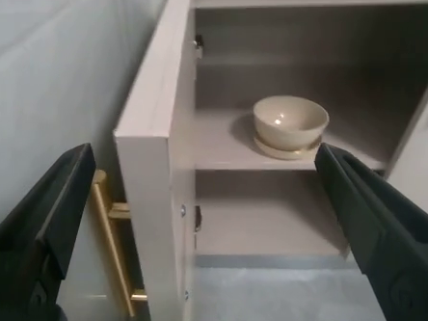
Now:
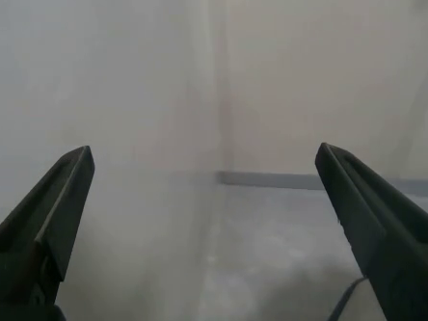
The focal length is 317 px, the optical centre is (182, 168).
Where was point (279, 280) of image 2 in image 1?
out of view
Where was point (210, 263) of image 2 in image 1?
out of view
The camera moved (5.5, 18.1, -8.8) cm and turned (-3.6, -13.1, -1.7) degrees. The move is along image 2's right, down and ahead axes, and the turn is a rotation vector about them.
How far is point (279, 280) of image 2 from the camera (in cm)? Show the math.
In image 1: out of view, so can't triangulate
Depth ≈ 79.7 cm
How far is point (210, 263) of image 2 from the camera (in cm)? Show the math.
In image 1: out of view, so can't triangulate
Depth ≈ 85.8 cm
